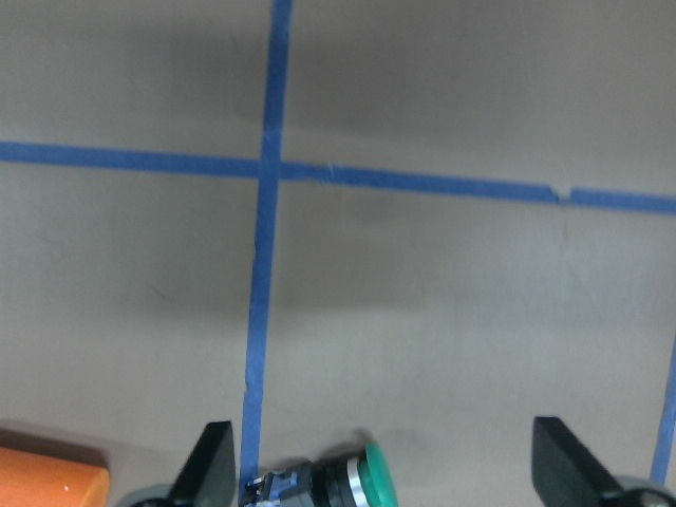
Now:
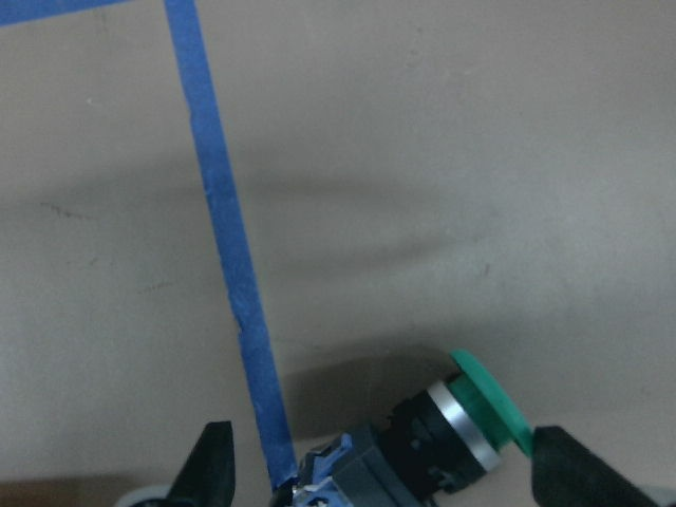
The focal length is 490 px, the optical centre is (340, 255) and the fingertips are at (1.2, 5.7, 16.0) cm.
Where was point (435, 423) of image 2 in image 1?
[344, 488]
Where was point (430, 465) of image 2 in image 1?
out of view
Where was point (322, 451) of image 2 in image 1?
[279, 474]
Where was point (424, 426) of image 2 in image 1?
[338, 489]
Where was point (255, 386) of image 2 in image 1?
[245, 423]
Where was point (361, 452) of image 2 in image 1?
[300, 493]
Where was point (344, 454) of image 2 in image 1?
[290, 488]
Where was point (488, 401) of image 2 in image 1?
[373, 481]
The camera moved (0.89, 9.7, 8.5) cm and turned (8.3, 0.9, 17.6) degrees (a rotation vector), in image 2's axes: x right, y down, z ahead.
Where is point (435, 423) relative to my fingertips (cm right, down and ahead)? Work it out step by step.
Match in image 1: (344, 488)
Lens distortion: small
Corrected for the turn = (344, 488) rotated by (-8.3, -0.9, -17.6) degrees = (424, 568)
Shift in y = 568 - 423 = 145 px
Pixels from centre = 568 - 255 = 313 px
Depth = (focal length * move down - pixels from centre * move ahead) / shift = (490 * 9.7 - 313 * 8.5) / 145 = (4753 - 2660.5) / 145 = 2092.5 / 145 = 14.4 cm
Right of the camera = (x - centre x) * depth / focal length = (435 - 340) * 14.4 / 490 = 2.8 cm
Down from the camera = (y - centre y) * depth / focal length = (423 - 255) * 14.4 / 490 = 4.9 cm
Offset = (right, down, depth) - fingertips = (2.8, 4.9, 14.4) - (1.2, 5.7, 16.0) = (1.6, -0.8, -1.6) cm
Between the fingers? yes
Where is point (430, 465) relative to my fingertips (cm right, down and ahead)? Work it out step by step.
Match in image 1: out of view, so can't triangulate
Estimated depth: about 14.7 cm
Right of the camera = (x - centre x) * depth / focal length = (430 - 340) * 14.7 / 490 = 2.7 cm
Down from the camera = (y - centre y) * depth / focal length = (465 - 255) * 14.7 / 490 = 6.3 cm
Offset = (right, down, depth) - fingertips = (2.7, 6.3, 14.7) - (1.2, 5.7, 16.0) = (1.5, 0.6, -1.3) cm
Between the fingers? yes
